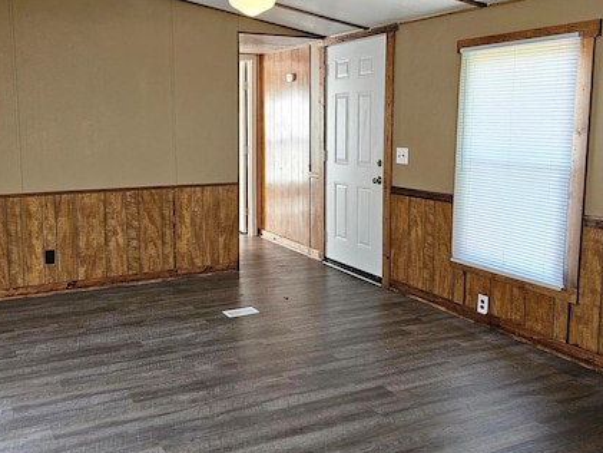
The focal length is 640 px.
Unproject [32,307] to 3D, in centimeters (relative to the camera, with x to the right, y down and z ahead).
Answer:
(-210, 63, 486)

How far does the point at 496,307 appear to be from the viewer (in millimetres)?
4480

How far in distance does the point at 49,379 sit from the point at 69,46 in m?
2.85

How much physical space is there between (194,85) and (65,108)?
1.16 metres

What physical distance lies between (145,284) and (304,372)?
232cm

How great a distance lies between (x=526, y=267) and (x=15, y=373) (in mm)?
3212

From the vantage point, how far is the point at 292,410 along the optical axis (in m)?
3.24

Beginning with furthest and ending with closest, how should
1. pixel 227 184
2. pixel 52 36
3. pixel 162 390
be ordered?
pixel 227 184
pixel 52 36
pixel 162 390

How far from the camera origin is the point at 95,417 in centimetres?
311

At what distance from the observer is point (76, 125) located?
520cm

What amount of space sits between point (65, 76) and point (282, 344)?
2872 mm

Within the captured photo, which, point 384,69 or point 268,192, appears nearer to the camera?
point 384,69

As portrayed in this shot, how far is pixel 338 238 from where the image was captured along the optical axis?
20.3 feet

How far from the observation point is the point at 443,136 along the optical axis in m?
4.79

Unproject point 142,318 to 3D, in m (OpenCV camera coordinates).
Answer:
(-1.17, 0.68, 4.62)

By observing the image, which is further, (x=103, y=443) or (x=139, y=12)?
(x=139, y=12)

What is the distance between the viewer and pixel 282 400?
3.34 metres

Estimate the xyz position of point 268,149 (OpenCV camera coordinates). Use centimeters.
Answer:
(-40, -91, 752)

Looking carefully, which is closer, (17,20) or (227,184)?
(17,20)

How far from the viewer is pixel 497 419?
10.6 feet

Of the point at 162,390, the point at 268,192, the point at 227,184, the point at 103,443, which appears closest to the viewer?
the point at 103,443

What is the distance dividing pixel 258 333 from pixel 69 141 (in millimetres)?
2347

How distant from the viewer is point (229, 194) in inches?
235
